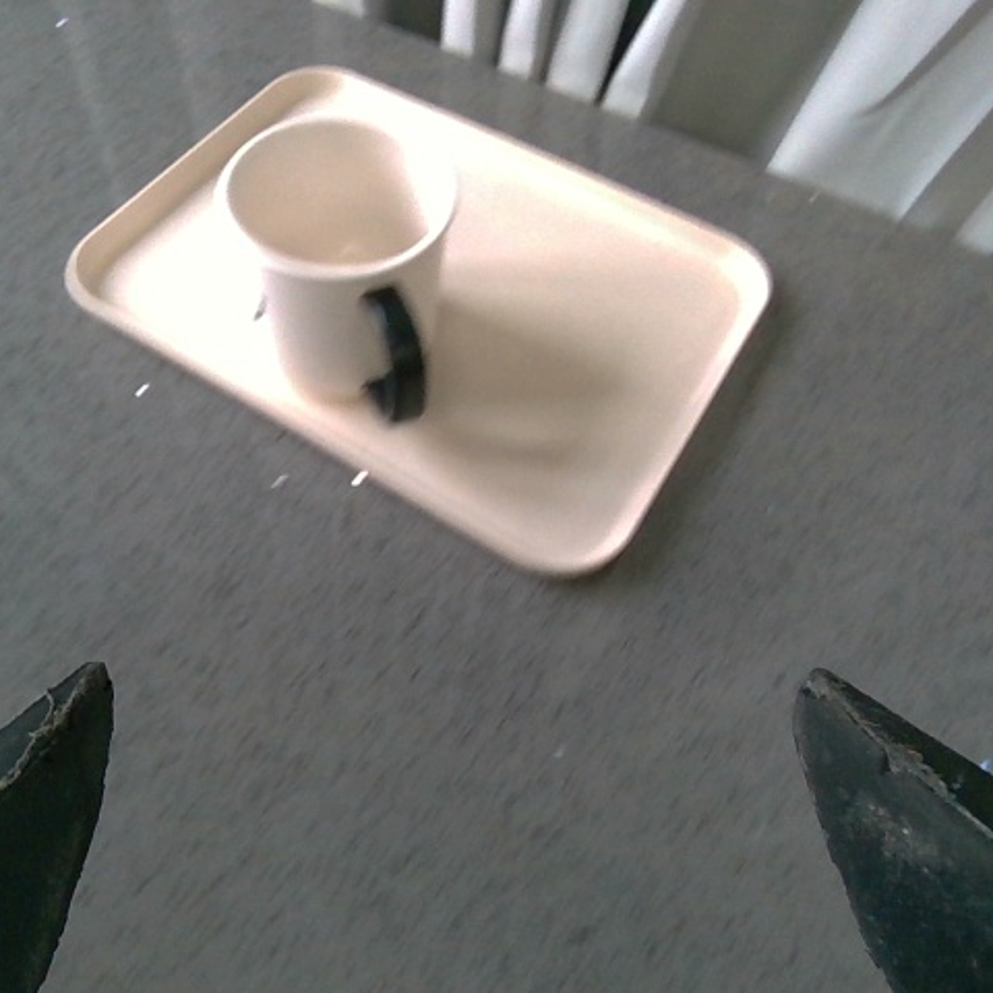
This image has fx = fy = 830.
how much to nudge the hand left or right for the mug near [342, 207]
2.8 cm left.
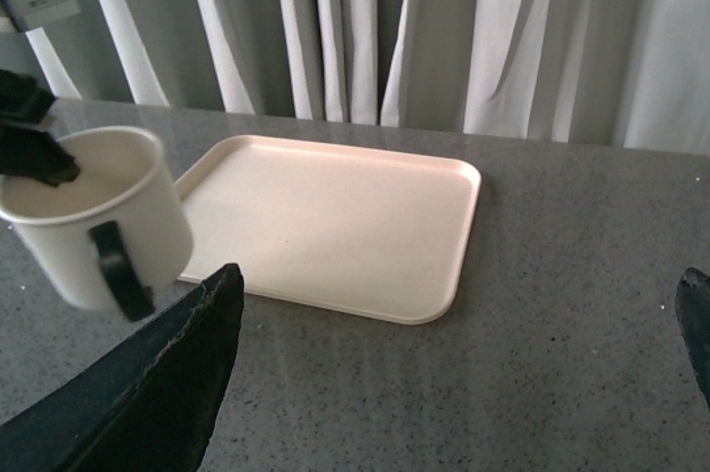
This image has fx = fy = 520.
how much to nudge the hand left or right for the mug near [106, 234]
17.6 cm left.
